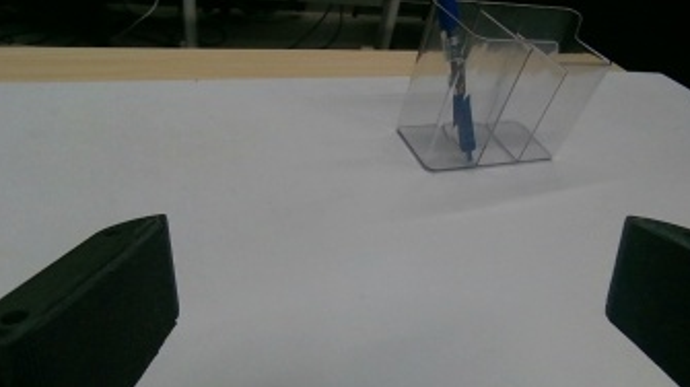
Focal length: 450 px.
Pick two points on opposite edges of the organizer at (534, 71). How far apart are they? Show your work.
Actual size: about 13.4 cm
Edges: (411, 83), (592, 94)
Size in the image = sqrt((592 - 411)^2 + (94 - 83)^2) = 181 px
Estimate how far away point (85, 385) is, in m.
0.063
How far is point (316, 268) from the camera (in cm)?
24.3
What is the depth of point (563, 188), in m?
0.349
